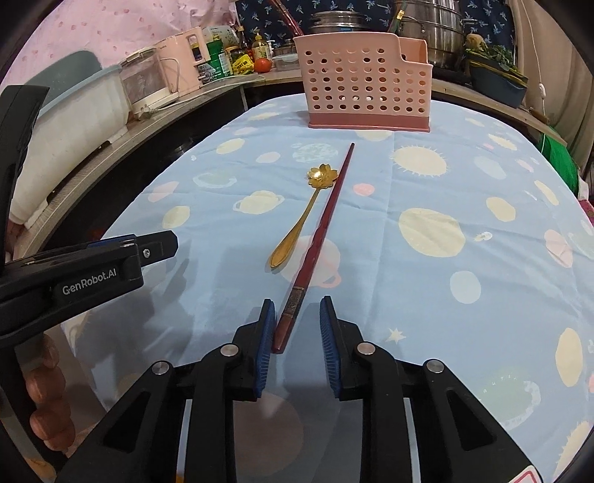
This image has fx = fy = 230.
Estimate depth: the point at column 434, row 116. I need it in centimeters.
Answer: 31 cm
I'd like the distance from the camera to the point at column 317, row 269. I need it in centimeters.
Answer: 14 cm
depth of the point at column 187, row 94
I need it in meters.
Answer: 0.56 m
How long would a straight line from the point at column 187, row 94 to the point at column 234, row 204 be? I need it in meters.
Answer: 0.65 m
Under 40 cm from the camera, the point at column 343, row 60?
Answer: Yes
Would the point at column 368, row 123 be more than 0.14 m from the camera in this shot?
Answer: Yes
